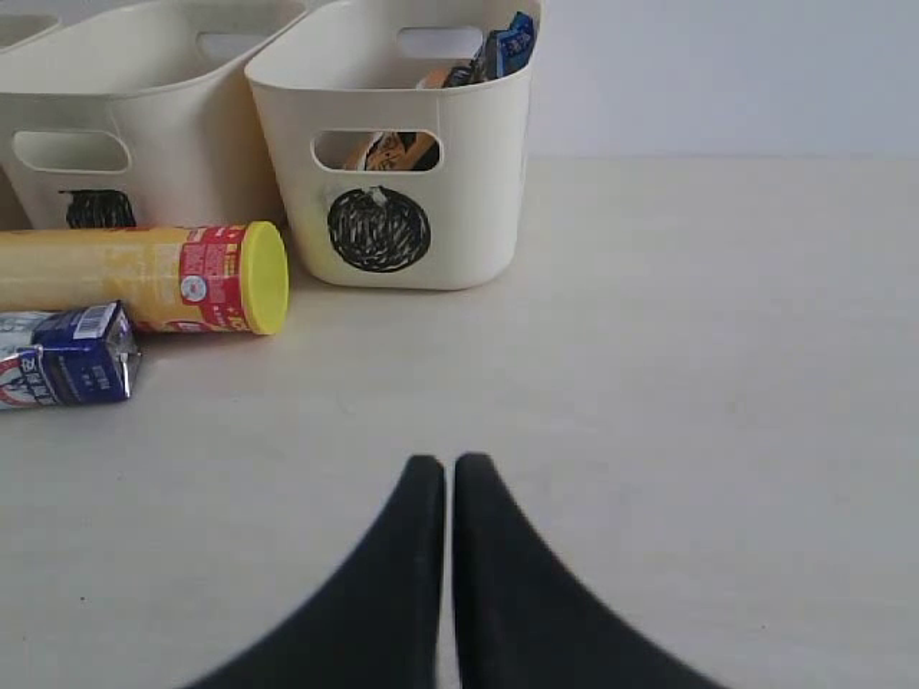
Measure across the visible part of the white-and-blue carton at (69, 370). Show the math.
Actual size: about 5.2 cm
Endpoints: (65, 312), (72, 405)
Apparent size = sqrt((72 - 65)^2 + (405 - 312)^2) = 93 px
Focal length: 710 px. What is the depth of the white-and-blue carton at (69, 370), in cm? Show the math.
Depth = focal length * actual size / apparent size = 710 * 5.2 / 93 = 39.7 cm
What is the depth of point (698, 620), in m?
0.284
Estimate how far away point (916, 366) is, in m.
0.401
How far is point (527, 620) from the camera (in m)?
0.070
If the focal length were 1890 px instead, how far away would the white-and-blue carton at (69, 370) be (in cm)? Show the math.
Depth = focal length * actual size / apparent size = 1890 * 5.2 / 93 = 105.7 cm
